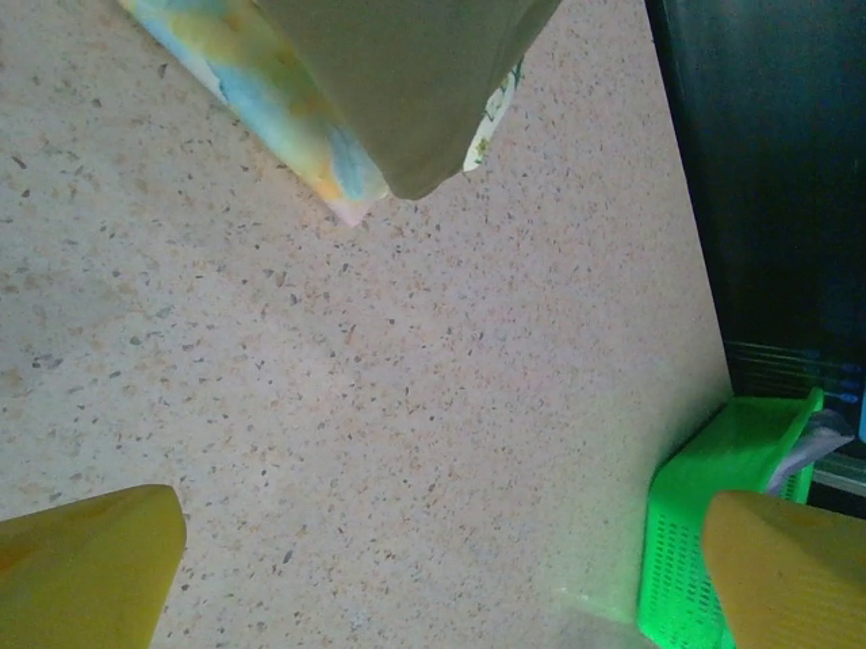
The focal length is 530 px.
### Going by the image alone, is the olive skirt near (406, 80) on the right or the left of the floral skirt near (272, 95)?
right

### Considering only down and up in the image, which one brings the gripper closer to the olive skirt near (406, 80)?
up

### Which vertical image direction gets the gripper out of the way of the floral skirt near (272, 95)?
down

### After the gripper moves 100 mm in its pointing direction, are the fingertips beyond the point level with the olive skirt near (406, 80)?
Yes

